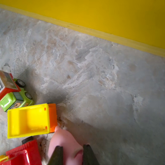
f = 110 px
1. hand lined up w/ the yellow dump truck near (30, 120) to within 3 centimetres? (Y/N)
N
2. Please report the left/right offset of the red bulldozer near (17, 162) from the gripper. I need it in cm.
Measured left/right from the fingertips, the red bulldozer near (17, 162) sits 5.1 centimetres to the left.
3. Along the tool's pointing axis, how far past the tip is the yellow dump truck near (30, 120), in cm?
Along the gripper's pointing direction, the yellow dump truck near (30, 120) lies ahead of the fingertips by 2.1 centimetres.
